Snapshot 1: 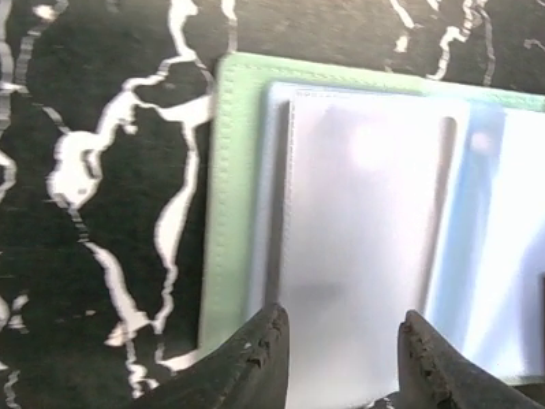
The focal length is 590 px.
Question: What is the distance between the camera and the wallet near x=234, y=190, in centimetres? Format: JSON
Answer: {"answer_cm": 17}

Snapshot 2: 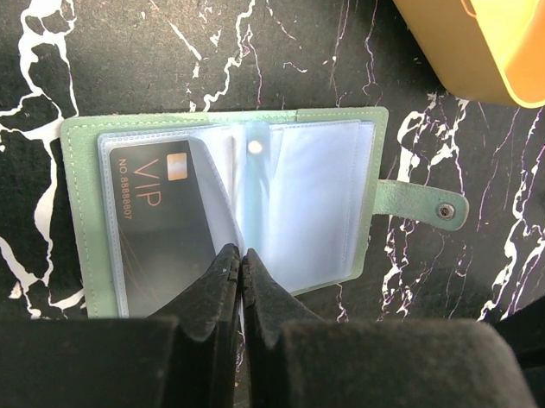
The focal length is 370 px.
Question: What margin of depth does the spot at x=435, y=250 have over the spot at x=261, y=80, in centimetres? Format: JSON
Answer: {"answer_cm": 11}

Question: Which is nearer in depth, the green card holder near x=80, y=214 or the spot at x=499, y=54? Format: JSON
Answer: {"answer": "green card holder near x=80, y=214"}

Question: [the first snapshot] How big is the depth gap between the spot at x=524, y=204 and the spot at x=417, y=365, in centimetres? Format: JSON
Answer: {"answer_cm": 8}

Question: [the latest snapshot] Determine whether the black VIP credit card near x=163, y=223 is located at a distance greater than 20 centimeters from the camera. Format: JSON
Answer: {"answer": false}

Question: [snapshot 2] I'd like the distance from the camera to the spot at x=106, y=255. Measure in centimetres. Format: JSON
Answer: {"answer_cm": 15}

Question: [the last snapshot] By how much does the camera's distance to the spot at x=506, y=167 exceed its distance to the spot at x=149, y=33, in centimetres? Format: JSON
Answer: {"answer_cm": 14}

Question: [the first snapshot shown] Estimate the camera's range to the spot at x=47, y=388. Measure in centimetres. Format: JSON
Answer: {"answer_cm": 18}

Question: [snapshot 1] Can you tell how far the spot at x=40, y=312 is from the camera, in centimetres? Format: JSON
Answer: {"answer_cm": 17}

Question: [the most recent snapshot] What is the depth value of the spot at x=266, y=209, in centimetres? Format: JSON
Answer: {"answer_cm": 18}

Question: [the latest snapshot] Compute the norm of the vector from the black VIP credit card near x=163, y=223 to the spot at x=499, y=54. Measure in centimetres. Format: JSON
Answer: {"answer_cm": 22}

